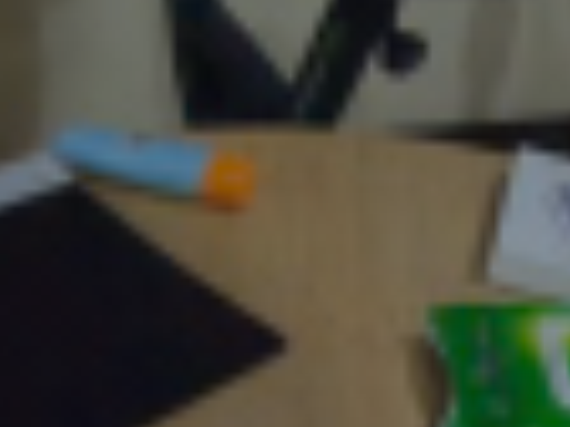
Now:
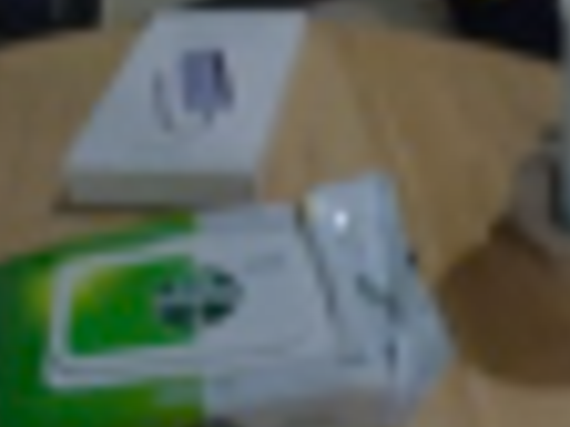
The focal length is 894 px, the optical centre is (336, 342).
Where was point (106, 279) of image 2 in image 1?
out of view
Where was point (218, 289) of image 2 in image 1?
out of view
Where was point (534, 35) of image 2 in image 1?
out of view
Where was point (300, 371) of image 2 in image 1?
out of view
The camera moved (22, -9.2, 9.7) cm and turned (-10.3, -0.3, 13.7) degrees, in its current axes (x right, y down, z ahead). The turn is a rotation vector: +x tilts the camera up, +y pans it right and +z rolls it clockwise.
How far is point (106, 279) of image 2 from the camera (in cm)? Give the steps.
In image 1: out of view, so can't triangulate
Depth by eye ≈ 36.5 cm
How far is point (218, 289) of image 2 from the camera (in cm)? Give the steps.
In image 1: out of view, so can't triangulate
Depth by eye ≈ 35.8 cm
